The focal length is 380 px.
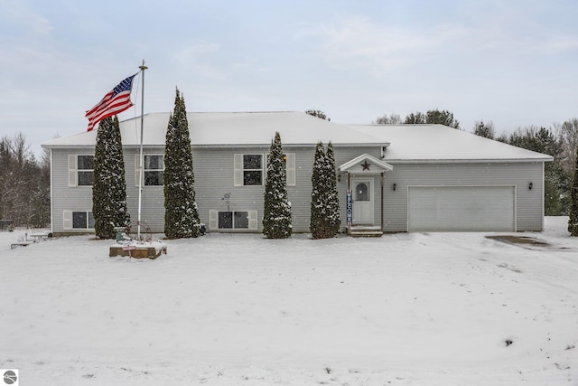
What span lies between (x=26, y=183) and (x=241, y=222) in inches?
1295

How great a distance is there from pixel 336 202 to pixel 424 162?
4783 mm

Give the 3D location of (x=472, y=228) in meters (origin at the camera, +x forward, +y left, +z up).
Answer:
(17.34, -8.40, -1.61)

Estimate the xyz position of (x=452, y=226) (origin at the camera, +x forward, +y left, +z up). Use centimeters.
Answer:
(1736, -746, -153)

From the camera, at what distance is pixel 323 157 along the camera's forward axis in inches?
614

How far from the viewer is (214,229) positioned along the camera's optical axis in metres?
17.2

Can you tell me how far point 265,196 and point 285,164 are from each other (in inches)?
86.0

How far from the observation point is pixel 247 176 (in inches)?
682

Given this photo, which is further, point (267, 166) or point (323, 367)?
point (267, 166)

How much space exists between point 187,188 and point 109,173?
11.2 feet

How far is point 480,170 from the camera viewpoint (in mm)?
17250

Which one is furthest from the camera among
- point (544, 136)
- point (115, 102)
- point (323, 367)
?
point (544, 136)

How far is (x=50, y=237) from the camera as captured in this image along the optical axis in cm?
1689

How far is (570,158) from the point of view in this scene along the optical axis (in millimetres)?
47469

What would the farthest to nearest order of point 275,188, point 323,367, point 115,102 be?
point 275,188 > point 115,102 > point 323,367

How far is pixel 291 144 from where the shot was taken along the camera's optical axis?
16828 millimetres

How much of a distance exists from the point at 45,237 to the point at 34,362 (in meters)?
13.1

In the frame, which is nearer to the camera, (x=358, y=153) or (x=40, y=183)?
(x=358, y=153)

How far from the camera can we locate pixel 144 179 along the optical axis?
56.6 ft

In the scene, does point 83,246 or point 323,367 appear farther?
point 83,246

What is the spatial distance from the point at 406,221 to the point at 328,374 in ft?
43.0

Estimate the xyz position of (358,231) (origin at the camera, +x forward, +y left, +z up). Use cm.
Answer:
(1600, -295, -164)

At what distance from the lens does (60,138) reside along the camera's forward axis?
1761 centimetres
